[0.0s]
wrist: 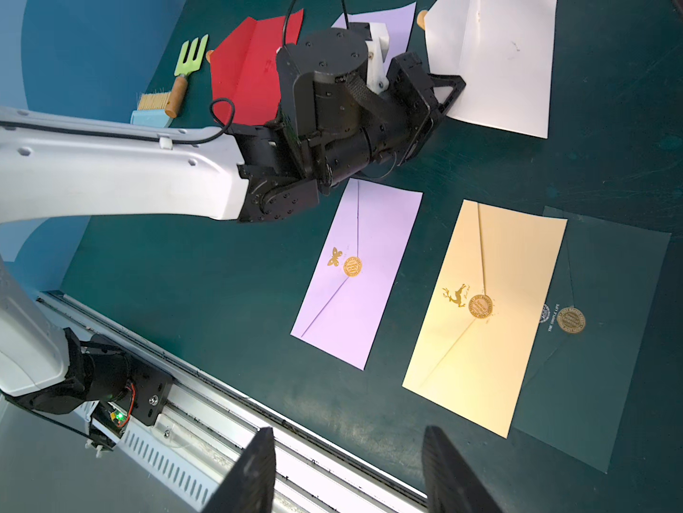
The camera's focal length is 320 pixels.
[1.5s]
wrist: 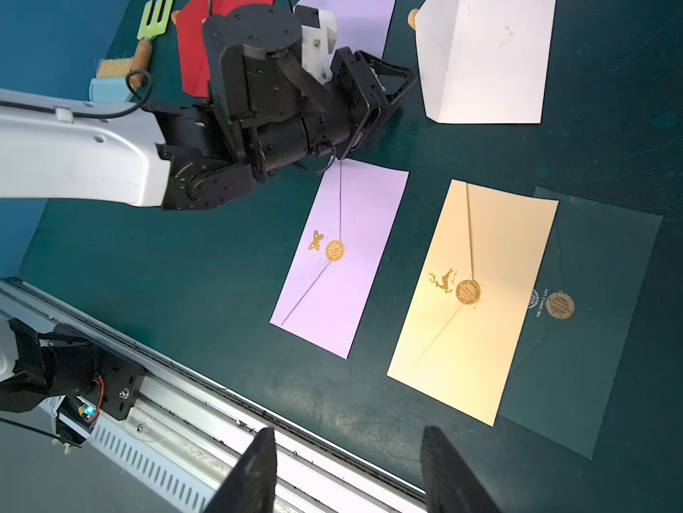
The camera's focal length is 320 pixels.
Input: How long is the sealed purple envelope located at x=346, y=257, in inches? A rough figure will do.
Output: It's 9 inches long.
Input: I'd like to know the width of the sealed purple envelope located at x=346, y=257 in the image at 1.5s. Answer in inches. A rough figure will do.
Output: It measures about 4 inches.
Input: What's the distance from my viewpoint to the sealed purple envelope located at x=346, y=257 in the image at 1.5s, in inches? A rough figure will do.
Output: Estimated at 16 inches.
